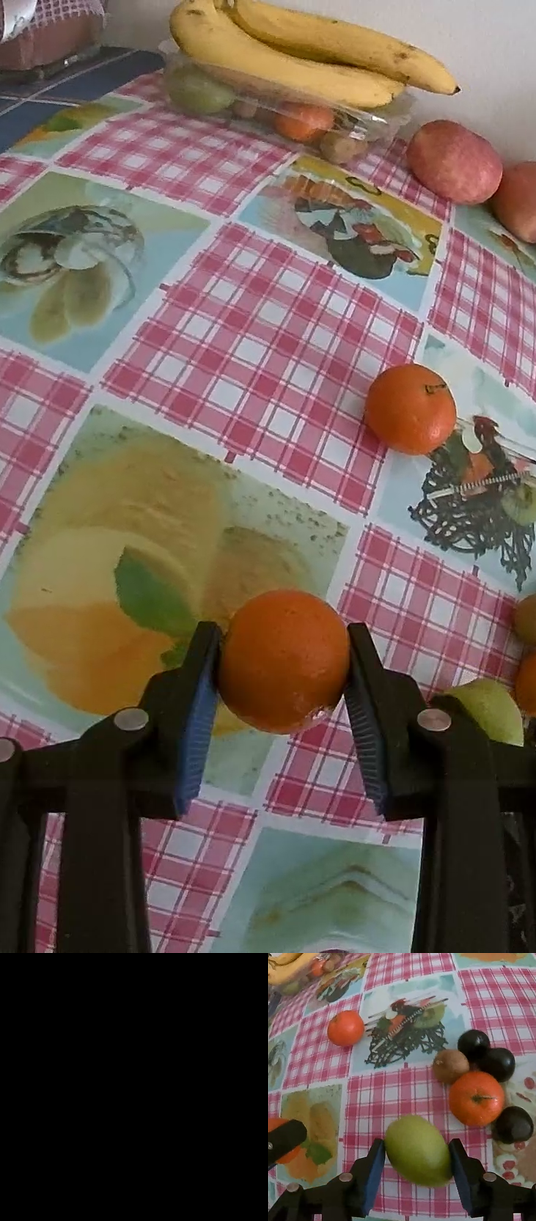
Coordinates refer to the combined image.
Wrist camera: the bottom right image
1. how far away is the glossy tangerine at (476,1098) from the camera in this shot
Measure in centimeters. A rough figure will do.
It's roughly 10 cm from the lens.
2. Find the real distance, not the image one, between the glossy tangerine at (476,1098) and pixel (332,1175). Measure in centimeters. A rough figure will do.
14 cm or so.
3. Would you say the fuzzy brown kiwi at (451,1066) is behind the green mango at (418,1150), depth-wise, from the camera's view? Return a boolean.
true
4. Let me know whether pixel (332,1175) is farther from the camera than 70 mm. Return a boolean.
true
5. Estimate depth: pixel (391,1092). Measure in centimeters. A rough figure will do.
Pixel (391,1092) sits about 15 cm away.
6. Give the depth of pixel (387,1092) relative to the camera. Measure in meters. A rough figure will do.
I'd say 0.15 m.
